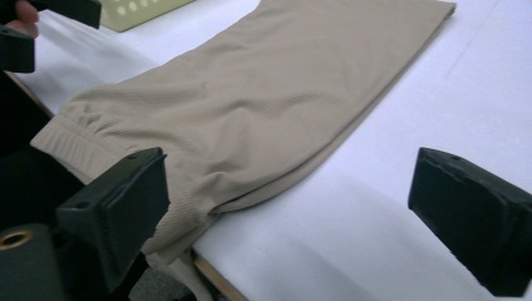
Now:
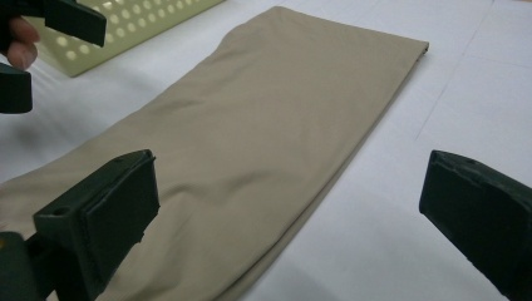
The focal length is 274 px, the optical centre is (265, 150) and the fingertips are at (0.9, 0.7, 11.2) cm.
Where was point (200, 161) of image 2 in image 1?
[254, 86]
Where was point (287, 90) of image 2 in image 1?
[326, 40]
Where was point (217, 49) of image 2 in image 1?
[258, 7]
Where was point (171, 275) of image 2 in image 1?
[241, 158]
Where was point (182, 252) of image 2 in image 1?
[248, 146]
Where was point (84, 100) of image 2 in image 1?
[134, 48]
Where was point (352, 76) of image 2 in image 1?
[384, 30]
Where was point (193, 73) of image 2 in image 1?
[238, 25]
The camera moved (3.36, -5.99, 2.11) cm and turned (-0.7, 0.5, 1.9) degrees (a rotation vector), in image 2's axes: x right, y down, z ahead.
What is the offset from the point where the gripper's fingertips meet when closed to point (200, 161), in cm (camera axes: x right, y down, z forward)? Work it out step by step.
In image 1: (254, 86)
Lens distortion: small
Without the rotation = (254, 86) rotated by (0.7, -0.5, -1.9) degrees = (249, 83)
Disparity in y = 83 - 161 = -78 px
Pixels from centre = 83 - 150 = -67 px
Depth = (focal length * move down - pixels from centre * move ahead) / disparity = (274 * (-5.99) - (-67) * 2.11) / (-78) = (-1641.26 - (-141.37)) / (-78) = -1499.89 / (-78) = 19.2 cm
Right of the camera = (x - centre x) * depth / focal length = (200 - 265) * 19.2 / 274 = -4.6 cm
Down from the camera = (y - centre y) * depth / focal length = (161 - 150) * 19.2 / 274 = 0.8 cm
Offset = (right, down, depth) - fingertips = (-4.6, 0.8, 19.2) - (0.9, 0.7, 11.2) = (-5.5, 0.1, 8.0) cm
Would the fingertips close on that exact spot? no
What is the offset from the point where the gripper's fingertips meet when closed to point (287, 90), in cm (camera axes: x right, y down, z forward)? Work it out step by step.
In image 1: (326, 40)
Lens distortion: small
Without the rotation = (326, 40) rotated by (0.7, -0.5, -1.9) degrees = (320, 34)
Disparity in y = 34 - 90 = -56 px
Pixels from centre = 34 - 150 = -116 px
Depth = (focal length * move down - pixels from centre * move ahead) / disparity = (274 * (-5.99) - (-116) * 2.11) / (-56) = (-1641.26 - (-244.76)) / (-56) = -1396.5 / (-56) = 24.9 cm
Right of the camera = (x - centre x) * depth / focal length = (287 - 265) * 24.9 / 274 = 2.0 cm
Down from the camera = (y - centre y) * depth / focal length = (90 - 150) * 24.9 / 274 = -5.5 cm
Offset = (right, down, depth) - fingertips = (2.0, -5.5, 24.9) - (0.9, 0.7, 11.2) = (1.1, -6.2, 13.7) cm
Would the fingertips close on that exact spot? no
